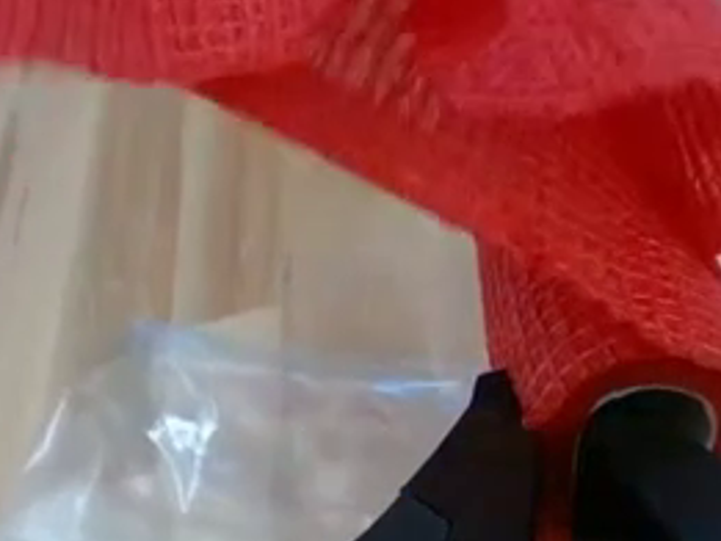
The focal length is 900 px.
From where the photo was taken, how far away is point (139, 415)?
296 millimetres

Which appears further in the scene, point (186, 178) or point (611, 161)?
point (186, 178)

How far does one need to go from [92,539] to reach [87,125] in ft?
0.65

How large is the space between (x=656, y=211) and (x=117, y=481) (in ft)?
0.72

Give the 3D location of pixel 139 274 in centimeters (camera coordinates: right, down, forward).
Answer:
(-8.0, 0.2, 33.6)

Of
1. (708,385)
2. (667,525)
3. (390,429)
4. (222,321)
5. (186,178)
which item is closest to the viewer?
(667,525)

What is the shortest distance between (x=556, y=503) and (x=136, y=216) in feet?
0.94

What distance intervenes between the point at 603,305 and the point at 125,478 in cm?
21.9

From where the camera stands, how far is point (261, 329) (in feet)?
0.99

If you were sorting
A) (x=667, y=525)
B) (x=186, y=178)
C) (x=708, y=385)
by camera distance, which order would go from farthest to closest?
1. (x=186, y=178)
2. (x=708, y=385)
3. (x=667, y=525)

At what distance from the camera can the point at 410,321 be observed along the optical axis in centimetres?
28.8

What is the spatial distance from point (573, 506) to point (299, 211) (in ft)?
0.82

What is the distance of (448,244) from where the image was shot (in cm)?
30.4

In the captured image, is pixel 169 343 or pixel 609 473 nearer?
pixel 609 473

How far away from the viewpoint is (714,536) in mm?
63

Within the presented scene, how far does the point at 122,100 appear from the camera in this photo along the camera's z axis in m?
0.41

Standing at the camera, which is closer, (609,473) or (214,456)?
(609,473)

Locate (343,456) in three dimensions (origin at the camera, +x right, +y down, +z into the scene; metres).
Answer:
(-0.004, 0.055, 0.265)

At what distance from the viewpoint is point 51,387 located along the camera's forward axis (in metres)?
0.31

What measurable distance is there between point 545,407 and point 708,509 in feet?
0.09

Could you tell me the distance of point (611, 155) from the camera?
10.8cm

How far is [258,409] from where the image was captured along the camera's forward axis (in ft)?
0.93

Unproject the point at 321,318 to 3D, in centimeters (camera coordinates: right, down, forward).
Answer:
(-1.2, 1.6, 29.9)
